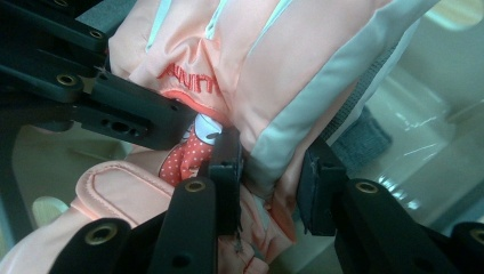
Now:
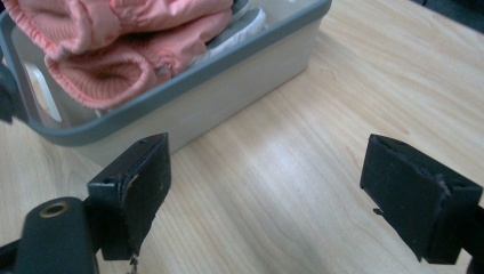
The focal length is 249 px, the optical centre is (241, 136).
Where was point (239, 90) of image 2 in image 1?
hidden
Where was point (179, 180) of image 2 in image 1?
out of view
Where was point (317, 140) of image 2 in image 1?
out of view
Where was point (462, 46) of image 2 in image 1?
out of view
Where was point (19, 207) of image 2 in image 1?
out of view
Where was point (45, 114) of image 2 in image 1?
moved
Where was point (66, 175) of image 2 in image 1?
out of view
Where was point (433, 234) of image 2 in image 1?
on the gripper
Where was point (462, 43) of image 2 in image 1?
out of view
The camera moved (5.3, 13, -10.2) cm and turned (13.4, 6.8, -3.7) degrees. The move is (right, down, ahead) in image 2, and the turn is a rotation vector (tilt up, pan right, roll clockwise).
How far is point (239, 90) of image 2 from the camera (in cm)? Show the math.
Same point in image 1: hidden, so can't triangulate
Depth by eye ≈ 22.8 cm
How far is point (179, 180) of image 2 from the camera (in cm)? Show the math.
Same point in image 1: out of view, so can't triangulate
Depth by eye ≈ 22.5 cm
